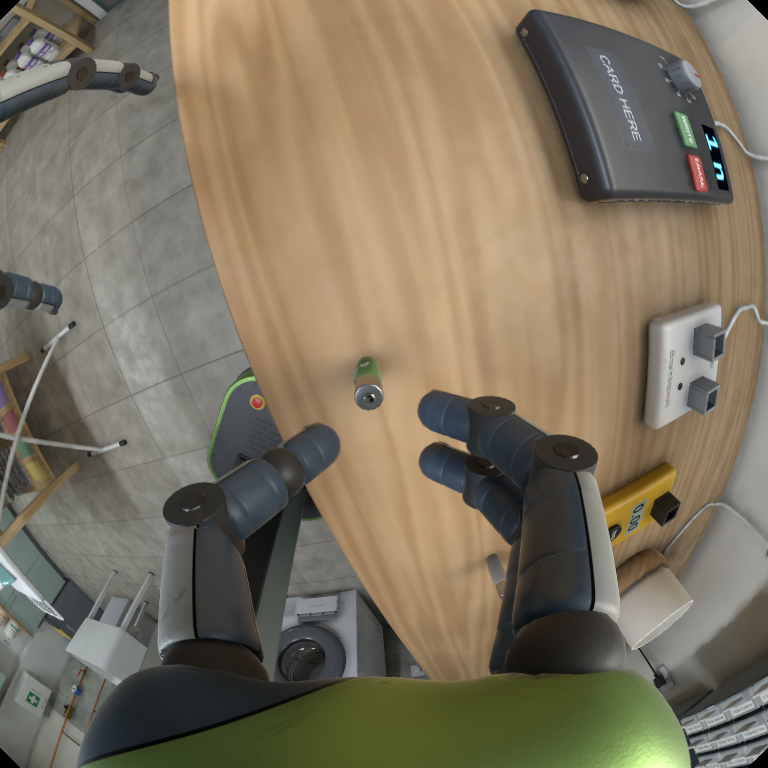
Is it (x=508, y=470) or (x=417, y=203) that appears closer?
(x=508, y=470)

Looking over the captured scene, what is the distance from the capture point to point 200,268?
0.964m

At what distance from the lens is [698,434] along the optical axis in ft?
0.818

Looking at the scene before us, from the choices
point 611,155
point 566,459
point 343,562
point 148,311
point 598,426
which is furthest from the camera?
point 343,562

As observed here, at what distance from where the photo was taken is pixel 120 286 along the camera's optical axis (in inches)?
37.15

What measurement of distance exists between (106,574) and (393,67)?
10.851ft

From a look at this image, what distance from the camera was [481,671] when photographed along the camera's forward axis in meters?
0.424

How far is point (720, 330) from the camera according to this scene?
156 millimetres

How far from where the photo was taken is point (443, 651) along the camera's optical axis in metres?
0.358

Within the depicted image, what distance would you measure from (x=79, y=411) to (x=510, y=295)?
1.909 metres

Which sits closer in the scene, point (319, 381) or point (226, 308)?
point (319, 381)

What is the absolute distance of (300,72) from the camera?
12.5cm

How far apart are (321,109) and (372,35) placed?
72 millimetres

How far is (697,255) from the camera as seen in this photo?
176 mm

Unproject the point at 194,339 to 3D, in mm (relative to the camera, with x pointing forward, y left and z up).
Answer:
(1053, 717, 168)

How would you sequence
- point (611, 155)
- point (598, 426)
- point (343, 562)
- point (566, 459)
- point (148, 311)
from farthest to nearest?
point (343, 562), point (148, 311), point (598, 426), point (611, 155), point (566, 459)

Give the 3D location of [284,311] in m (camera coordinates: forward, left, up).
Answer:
(0.181, 0.059, 0.043)

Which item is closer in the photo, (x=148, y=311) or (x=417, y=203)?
(x=417, y=203)

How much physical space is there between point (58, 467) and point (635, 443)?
257.5 cm

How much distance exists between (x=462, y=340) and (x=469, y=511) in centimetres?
14.5

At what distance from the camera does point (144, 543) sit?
1.438m

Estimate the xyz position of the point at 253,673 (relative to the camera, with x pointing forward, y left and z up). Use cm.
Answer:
(3.6, 2.3, -5.0)

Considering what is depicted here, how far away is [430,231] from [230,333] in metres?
1.068
